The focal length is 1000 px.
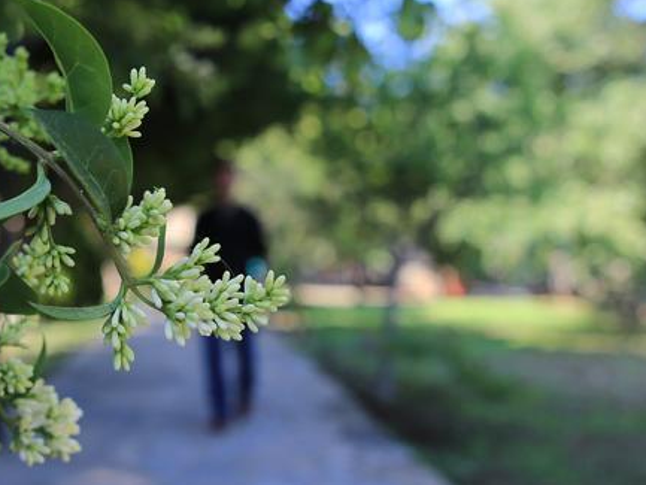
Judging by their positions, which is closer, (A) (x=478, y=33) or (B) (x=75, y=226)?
(B) (x=75, y=226)

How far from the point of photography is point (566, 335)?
773 inches

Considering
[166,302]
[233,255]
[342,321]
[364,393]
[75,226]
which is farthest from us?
[342,321]

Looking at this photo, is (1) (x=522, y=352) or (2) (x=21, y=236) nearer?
(2) (x=21, y=236)

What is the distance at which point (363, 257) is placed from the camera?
10.3m

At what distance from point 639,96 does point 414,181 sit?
14.7 feet

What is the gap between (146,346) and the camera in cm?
1454

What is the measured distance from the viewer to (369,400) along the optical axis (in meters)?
9.88

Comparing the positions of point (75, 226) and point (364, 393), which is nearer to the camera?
point (75, 226)

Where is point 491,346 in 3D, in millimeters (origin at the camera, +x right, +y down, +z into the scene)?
(2729, 1709, 16618)

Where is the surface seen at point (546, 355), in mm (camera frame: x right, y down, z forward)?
(3435, 1757, 15802)

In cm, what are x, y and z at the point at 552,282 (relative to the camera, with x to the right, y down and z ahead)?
(698, 124, 3133)

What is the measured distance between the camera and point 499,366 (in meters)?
14.1

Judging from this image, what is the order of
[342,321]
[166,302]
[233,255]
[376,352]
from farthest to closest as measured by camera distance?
[342,321] → [376,352] → [233,255] → [166,302]

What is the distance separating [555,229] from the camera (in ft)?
32.1

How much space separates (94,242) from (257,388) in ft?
16.6

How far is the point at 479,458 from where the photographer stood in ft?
25.5

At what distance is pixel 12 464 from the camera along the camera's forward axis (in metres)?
6.46

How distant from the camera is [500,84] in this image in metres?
9.09

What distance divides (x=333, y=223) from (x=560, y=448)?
349 centimetres

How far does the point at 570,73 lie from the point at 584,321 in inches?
403

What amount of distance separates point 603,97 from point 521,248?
134 inches

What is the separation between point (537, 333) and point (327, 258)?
4770mm
